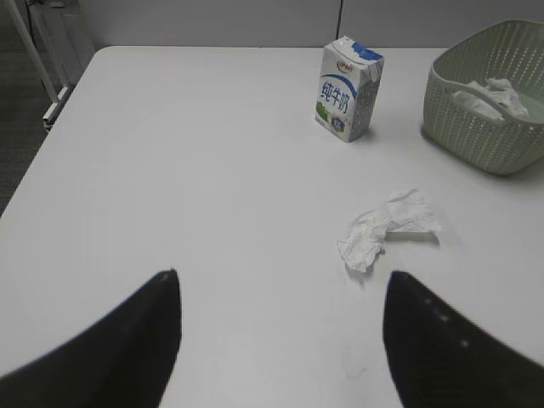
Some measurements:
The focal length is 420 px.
Give three numbers, x, y, z, in cm: the position of the white waste paper wad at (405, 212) relative to the camera, with axes x right, y down, z forward.

[13.5, 2.2, 43.2]

